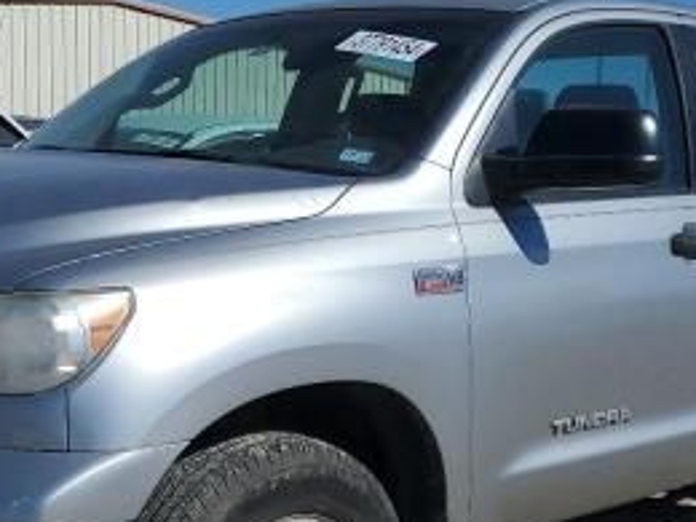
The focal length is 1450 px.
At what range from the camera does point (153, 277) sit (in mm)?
2873

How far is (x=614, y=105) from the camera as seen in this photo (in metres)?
4.06

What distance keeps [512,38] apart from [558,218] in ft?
1.64

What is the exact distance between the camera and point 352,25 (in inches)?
166

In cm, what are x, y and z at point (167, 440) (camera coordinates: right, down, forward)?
(-35, 35, 282)

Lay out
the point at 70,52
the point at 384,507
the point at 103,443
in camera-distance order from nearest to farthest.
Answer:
1. the point at 103,443
2. the point at 384,507
3. the point at 70,52

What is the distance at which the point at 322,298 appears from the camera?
10.3ft

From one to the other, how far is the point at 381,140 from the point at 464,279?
448 millimetres

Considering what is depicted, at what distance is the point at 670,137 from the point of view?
14.2ft

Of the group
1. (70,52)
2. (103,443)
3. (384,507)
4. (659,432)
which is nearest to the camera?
(103,443)

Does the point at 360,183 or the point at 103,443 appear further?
the point at 360,183

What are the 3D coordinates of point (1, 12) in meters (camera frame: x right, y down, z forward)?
(-5.18, -3.70, 22.27)

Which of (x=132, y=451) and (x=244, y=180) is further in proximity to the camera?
(x=244, y=180)

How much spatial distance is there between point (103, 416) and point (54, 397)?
10cm

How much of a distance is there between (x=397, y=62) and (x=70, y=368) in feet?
4.95

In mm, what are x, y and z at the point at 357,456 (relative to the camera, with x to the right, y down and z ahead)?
(23, 473, 3497)

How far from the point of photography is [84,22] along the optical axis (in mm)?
23959

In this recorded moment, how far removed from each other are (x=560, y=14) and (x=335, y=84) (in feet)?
2.15

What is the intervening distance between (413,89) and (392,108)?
0.25 feet

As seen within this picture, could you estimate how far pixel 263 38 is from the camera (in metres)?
4.42

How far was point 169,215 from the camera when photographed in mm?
3100

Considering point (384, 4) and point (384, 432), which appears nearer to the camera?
point (384, 432)

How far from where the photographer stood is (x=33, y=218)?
9.95 ft
